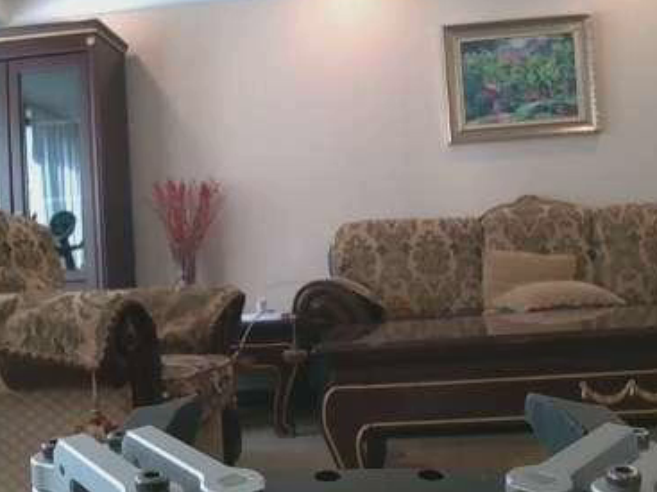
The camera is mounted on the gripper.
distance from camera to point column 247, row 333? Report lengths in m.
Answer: 3.069
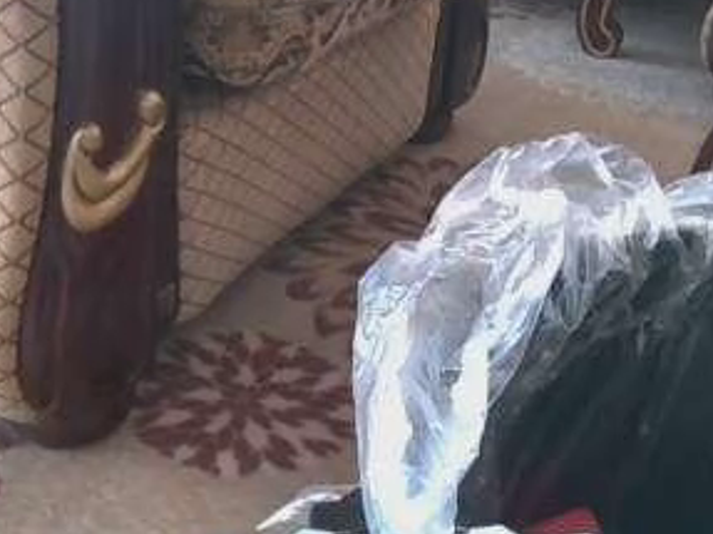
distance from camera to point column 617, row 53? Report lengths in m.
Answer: 1.998
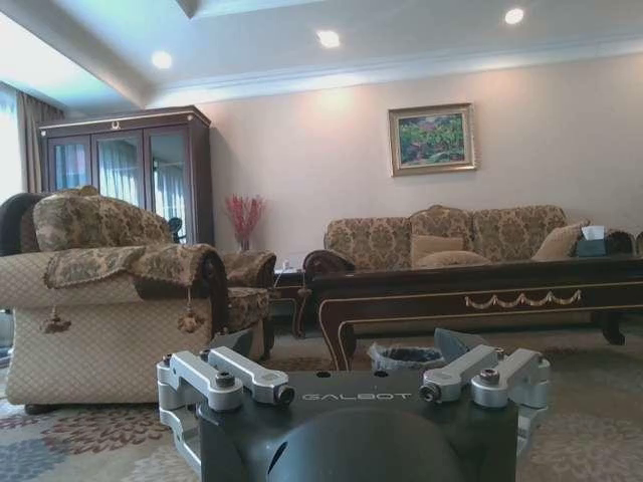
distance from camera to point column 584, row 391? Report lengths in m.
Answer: 1.539
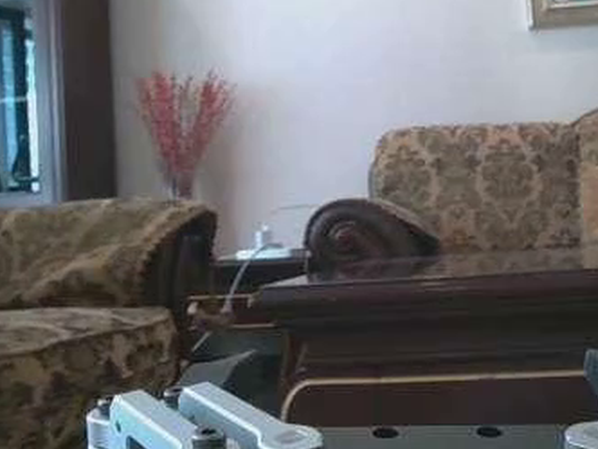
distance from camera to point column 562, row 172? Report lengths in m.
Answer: 2.457
